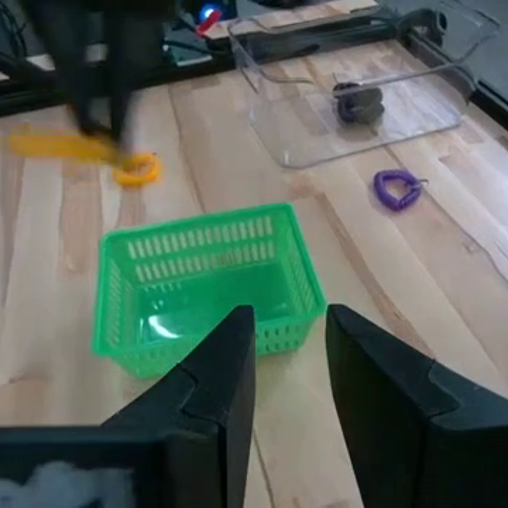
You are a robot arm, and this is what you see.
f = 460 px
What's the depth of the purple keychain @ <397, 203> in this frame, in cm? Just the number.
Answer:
43.6
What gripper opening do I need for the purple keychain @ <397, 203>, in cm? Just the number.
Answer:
4.8
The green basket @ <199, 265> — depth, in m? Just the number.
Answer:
0.390
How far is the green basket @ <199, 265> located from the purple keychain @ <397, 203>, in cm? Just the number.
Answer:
19.6
